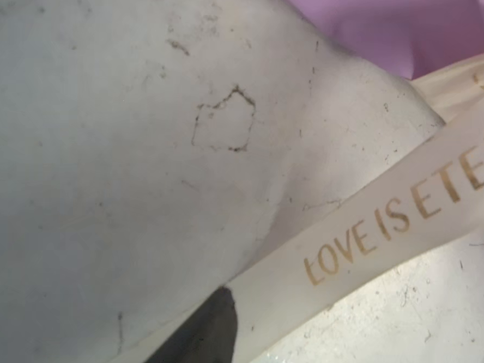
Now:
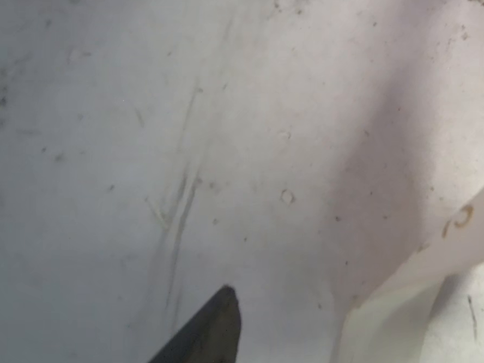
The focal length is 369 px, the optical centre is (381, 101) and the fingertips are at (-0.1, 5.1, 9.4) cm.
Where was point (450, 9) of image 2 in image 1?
[153, 50]
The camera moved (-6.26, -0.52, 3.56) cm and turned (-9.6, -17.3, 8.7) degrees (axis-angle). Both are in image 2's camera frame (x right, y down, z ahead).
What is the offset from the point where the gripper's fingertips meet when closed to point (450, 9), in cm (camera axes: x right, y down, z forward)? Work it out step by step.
In image 1: (153, 50)
Lens distortion: small
Corrected for the turn = (153, 50) rotated by (9.6, 17.3, -8.7) degrees = (273, 20)
Shift in x = 273 - 450 = -177 px
Pixels from centre = 273 - 381 = -108 px
Depth = (focal length * move right - pixels from centre * move ahead) / shift = (369 * (-6.26) - (-108) * 3.56) / (-177) = (-2309.94 - (-384.48)) / (-177) = -1925.46 / (-177) = 10.9 cm
Right of the camera = (x - centre x) * depth / focal length = (450 - 381) * 10.9 / 369 = 2.0 cm
Down from the camera = (y - centre y) * depth / focal length = (9 - 101) * 10.9 / 369 = -2.7 cm
Offset = (right, down, depth) - fingertips = (2.0, -2.7, 10.9) - (-0.1, 5.1, 9.4) = (2.1, -7.8, 1.5) cm
Between the fingers? no
